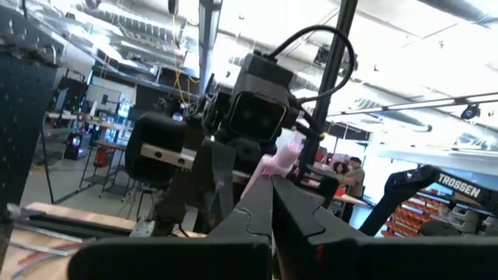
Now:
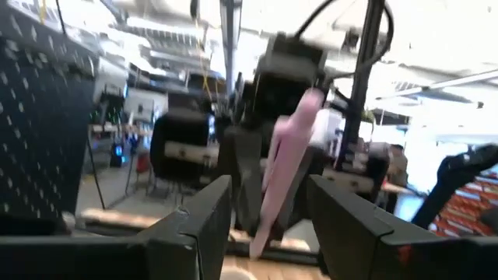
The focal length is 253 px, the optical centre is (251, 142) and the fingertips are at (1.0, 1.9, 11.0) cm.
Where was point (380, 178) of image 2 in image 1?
[331, 195]
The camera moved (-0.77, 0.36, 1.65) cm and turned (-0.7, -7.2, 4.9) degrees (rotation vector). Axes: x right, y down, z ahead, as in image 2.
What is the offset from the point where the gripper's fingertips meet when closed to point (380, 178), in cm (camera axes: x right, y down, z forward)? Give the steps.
Match in image 1: (331, 195)
Lens distortion: small
Without the rotation = (331, 195) rotated by (0.7, 7.2, -4.9) degrees = (372, 186)
Shift in x = 372 - 380 = -8 px, too small to triangulate
Depth ≈ 19.8 cm
Right of the camera = (x - centre x) * depth / focal length = (380 - 251) * 19.8 / 253 = 10.1 cm
Down from the camera = (y - centre y) * depth / focal length = (178 - 142) * 19.8 / 253 = 2.8 cm
Offset = (right, down, depth) - fingertips = (10.1, 2.8, 19.8) - (1.0, 1.9, 11.0) = (9.1, 0.9, 8.8) cm
Between the fingers? no
